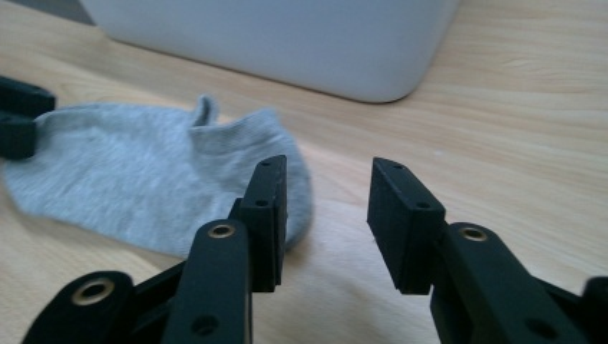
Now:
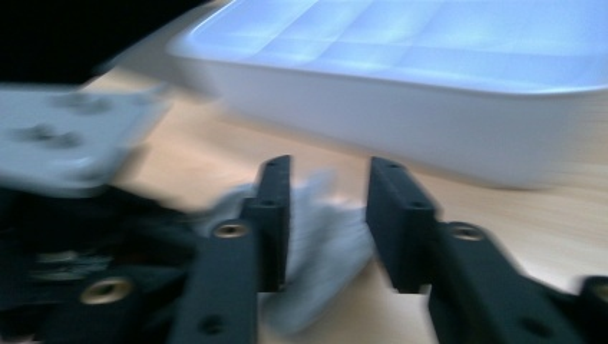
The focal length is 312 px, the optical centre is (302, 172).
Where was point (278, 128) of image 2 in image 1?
[163, 51]
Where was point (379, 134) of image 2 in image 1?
[253, 47]
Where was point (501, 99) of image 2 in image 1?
out of view
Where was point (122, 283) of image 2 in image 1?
on the gripper
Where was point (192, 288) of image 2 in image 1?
on the gripper
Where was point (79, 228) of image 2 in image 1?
moved
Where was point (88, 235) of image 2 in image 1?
moved
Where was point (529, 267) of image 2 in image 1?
hidden
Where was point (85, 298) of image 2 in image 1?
on the gripper
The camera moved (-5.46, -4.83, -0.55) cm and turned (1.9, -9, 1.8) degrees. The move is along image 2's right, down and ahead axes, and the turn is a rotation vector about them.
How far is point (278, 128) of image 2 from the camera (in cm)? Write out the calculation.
Same point in image 1: (163, 51)
Lens distortion: small
Corrected for the turn = (163, 51) rotated by (-1.9, 9, -1.8) degrees = (216, 72)
Disparity in x = 216 - 278 = -62 px
Pixels from centre = 216 - 302 = -86 px
Depth = (focal length * move right - pixels from centre * move ahead) / disparity = (312 * (-5.46) - (-86) * (-0.55)) / (-62) = (-1703.52 - 47.3) / (-62) = -1750.82 / (-62) = 28.2 cm
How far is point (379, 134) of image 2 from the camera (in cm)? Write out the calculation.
Same point in image 1: (253, 47)
Lens distortion: small
Corrected for the turn = (253, 47) rotated by (-1.9, 9, -1.8) degrees = (299, 61)
Disparity in x = 299 - 379 = -80 px
Pixels from centre = 299 - 302 = -3 px
Depth = (focal length * move right - pixels from centre * move ahead) / disparity = (312 * (-5.46) - (-3) * (-0.55)) / (-80) = (-1703.52 - 1.65) / (-80) = -1705.17 / (-80) = 21.3 cm
